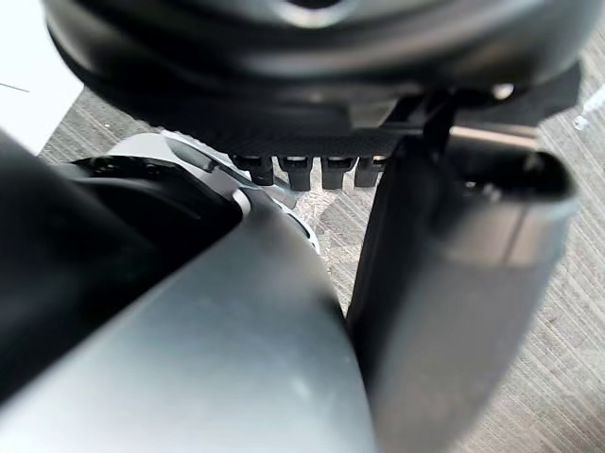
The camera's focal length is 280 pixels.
For point (300, 342) versus point (334, 41), closer to the camera is point (334, 41).
The distance from point (358, 305) to point (352, 321) is 0.006 m.
Relative to the camera, point (112, 37) sits at a depth of 0.043 m.
In camera coordinates, point (382, 269) has a depth of 0.060 m.
